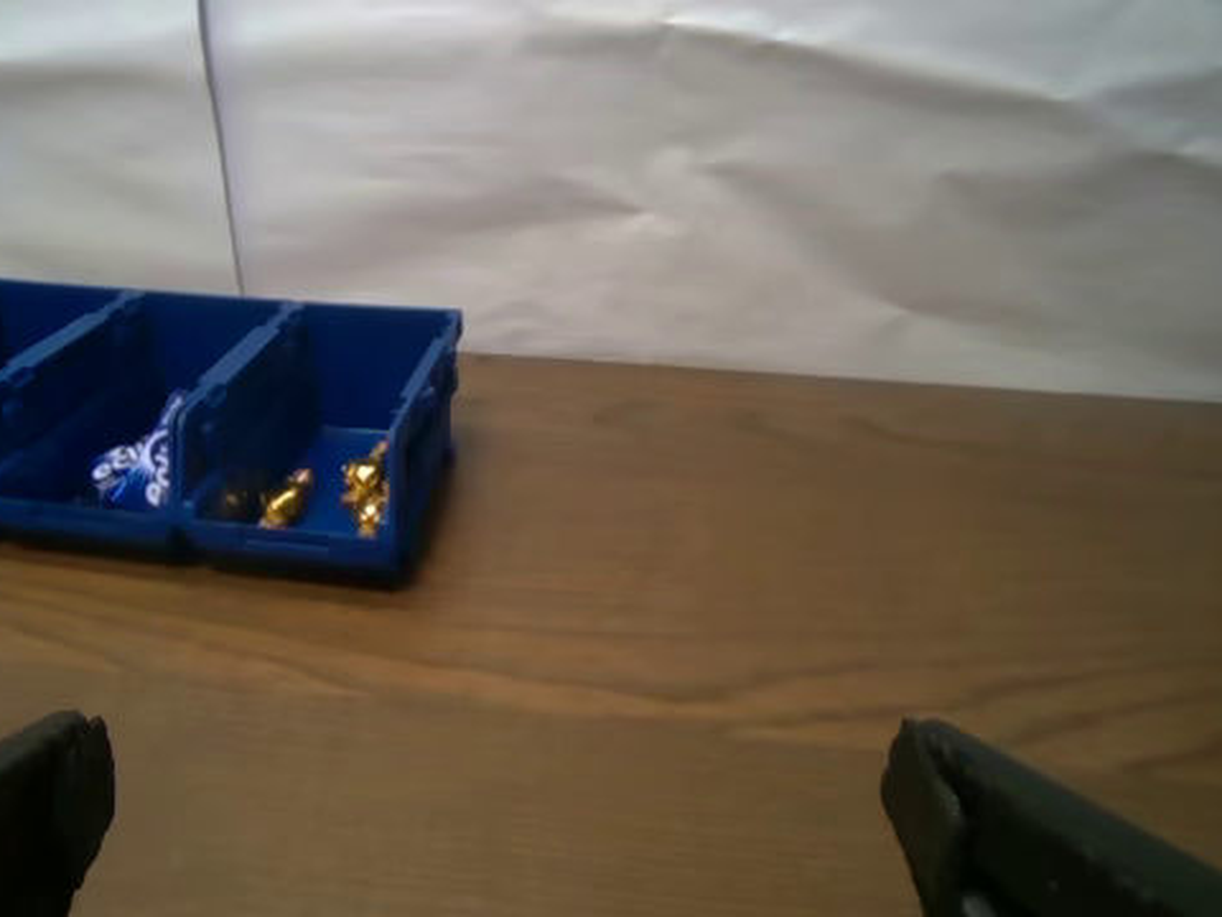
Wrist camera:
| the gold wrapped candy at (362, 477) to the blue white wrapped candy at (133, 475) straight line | 4.3 inches |
